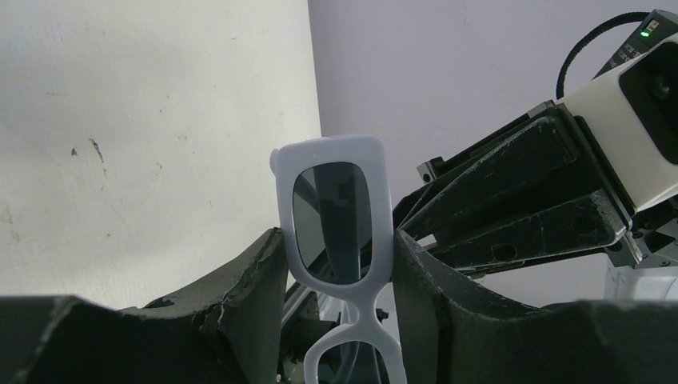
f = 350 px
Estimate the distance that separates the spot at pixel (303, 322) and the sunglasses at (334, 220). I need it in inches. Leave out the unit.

17.1

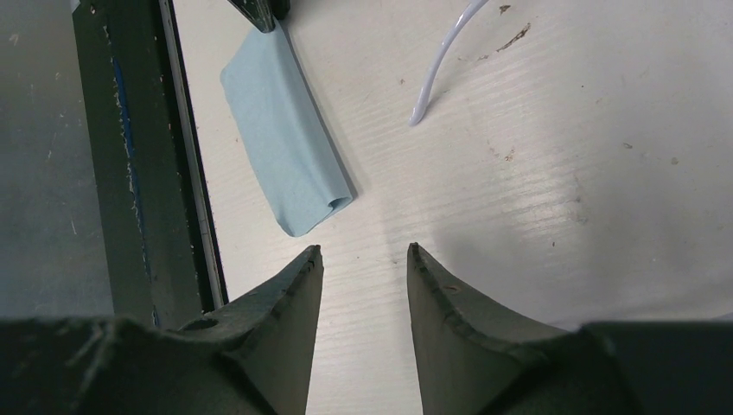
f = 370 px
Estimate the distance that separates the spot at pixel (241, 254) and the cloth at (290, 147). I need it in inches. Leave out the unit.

3.4

